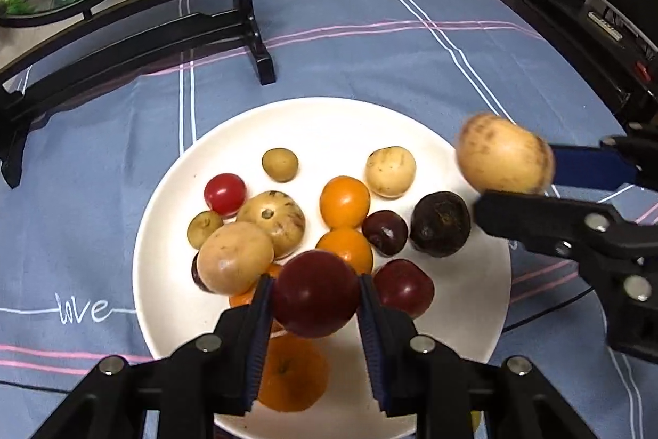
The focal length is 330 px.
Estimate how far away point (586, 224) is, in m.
0.068
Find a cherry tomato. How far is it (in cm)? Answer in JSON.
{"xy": [226, 190], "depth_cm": 22.3}
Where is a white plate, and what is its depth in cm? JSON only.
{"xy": [333, 135], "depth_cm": 26.4}
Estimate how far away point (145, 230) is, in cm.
20.5
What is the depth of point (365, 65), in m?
0.328
